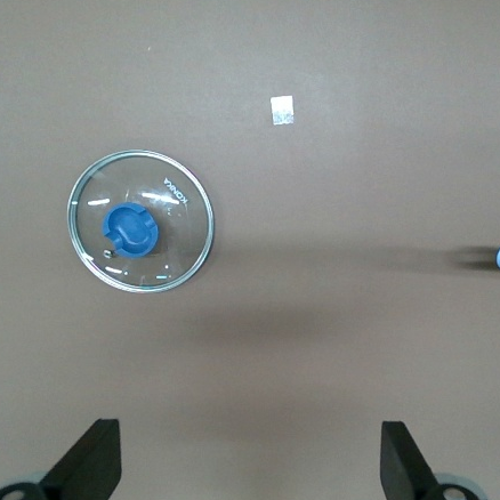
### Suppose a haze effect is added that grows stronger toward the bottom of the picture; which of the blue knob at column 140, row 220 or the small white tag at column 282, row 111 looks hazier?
The blue knob

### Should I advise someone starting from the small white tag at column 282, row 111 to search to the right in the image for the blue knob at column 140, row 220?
No

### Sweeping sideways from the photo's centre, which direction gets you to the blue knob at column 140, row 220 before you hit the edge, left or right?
Left

